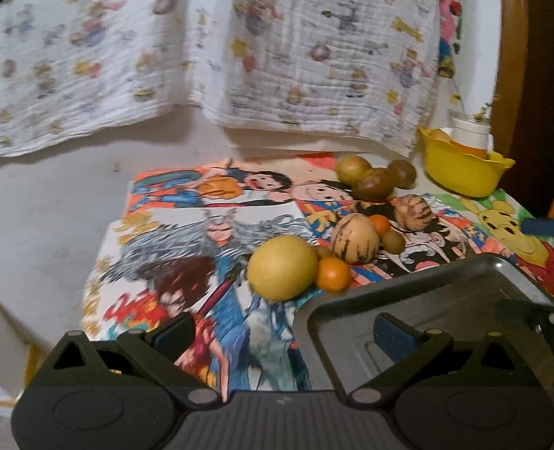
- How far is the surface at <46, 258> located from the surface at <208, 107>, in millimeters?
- 495 mm.
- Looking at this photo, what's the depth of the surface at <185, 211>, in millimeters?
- 354 mm.
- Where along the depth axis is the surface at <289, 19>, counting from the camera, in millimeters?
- 360 mm.
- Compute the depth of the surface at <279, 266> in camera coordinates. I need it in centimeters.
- 22.4 cm.
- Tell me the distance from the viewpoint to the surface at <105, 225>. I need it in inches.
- 19.0 in.
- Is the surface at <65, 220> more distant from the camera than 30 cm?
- Yes.
